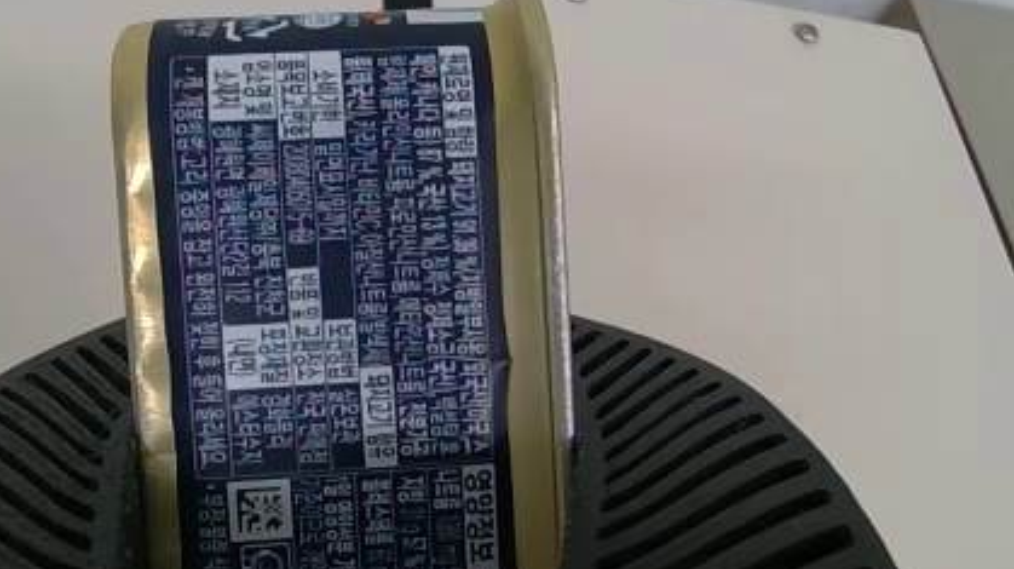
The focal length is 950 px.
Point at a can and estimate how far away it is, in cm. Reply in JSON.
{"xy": [342, 199], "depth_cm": 9.6}
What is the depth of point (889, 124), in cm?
51.5
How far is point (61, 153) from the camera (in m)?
0.368
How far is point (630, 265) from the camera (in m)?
0.420
